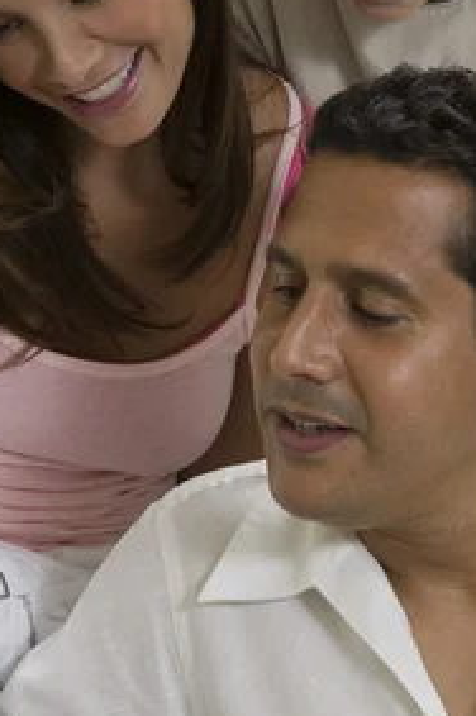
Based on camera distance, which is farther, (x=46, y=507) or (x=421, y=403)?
(x=46, y=507)

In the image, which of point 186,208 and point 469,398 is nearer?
point 469,398

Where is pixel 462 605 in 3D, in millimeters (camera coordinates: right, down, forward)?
(157, 173, 1564)

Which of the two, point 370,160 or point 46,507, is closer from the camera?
point 370,160

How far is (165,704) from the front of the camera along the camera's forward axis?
1574mm

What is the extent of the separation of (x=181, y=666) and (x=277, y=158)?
20.2 inches

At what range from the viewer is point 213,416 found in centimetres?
193

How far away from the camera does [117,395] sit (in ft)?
6.14

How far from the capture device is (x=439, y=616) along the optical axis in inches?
61.5

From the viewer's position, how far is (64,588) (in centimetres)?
186

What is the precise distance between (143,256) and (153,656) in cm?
43

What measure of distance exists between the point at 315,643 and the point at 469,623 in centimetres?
11

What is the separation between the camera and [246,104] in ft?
6.14

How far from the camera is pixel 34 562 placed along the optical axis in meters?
1.86

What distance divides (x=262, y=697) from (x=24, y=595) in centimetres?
32

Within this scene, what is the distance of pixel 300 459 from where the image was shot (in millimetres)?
1448

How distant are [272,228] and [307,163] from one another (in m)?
0.36

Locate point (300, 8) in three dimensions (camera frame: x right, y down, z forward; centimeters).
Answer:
(6, -32, 203)

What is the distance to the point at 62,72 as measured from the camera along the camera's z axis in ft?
5.37

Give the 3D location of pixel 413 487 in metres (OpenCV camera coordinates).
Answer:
(0.12, 0.09, 1.48)

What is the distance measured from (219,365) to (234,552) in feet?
1.09
